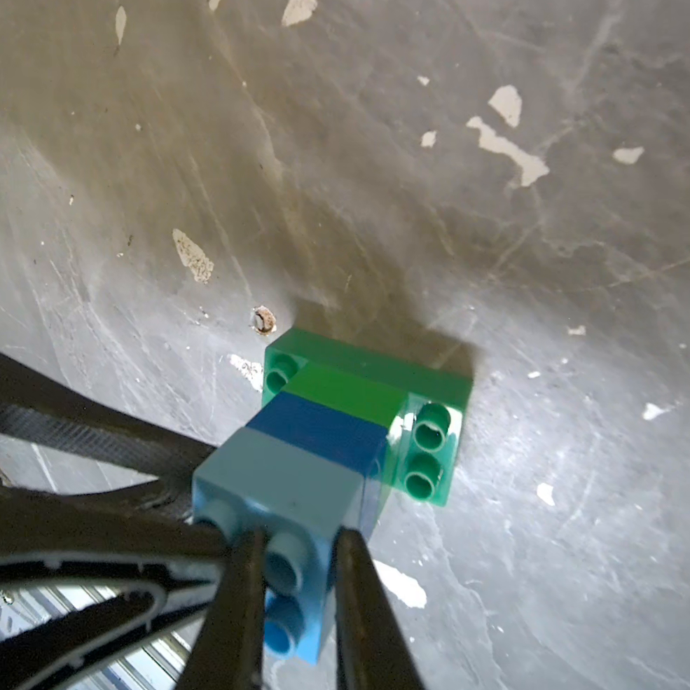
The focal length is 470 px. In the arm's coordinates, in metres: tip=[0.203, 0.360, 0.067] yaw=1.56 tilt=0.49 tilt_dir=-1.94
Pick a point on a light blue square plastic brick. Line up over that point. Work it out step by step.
Light blue square plastic brick: at (259, 484)
Where the gripper would land: (294, 557)
Offset right in the picture ~ -0.007 m
Offset up in the picture ~ 0.014 m
Picture right, in the arm's axes = (cos(yaw), sin(yaw)) = (cos(1.56), sin(1.56)) = (0.011, 1.000)
Picture up, in the arm's axes = (-sin(yaw), cos(yaw)) = (-1.000, 0.011)
Move = offset right * picture right + offset up * picture up = -0.007 * (0.011, 1.000) + 0.014 * (-1.000, 0.011) = (-0.014, -0.007) m
Target = tip + move = (0.203, 0.360) + (-0.014, -0.007) = (0.189, 0.353) m
Distance to move = sqrt((-0.014)**2 + (-0.007)**2) = 0.016 m
Lined up already (within 0.02 m)? 0.016 < 0.02, so yes
